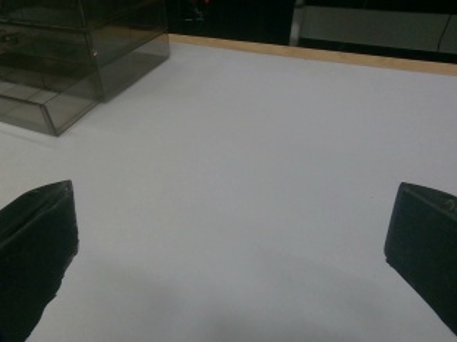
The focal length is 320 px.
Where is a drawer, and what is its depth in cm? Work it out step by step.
Position in the image: (28, 40)
Endpoints: (9, 52), (12, 25)
Size in pixels = √((12 − 9)² + (52 − 25)²) = 27 px
Real size ≈ 2.8 cm
Depth = focal length × real size ÷ size in pixels = 320 × 2.8 ÷ 27 = 33.2 cm
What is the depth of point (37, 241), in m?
0.069
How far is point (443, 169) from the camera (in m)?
0.222
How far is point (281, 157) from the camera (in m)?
0.240
